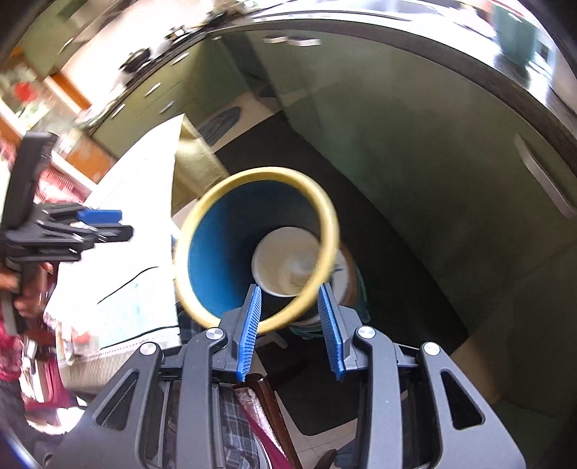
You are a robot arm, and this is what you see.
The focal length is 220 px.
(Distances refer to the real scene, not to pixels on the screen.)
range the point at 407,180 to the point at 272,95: 0.99 m
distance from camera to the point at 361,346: 0.07 m
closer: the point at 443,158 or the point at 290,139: the point at 443,158
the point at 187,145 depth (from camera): 0.55 m
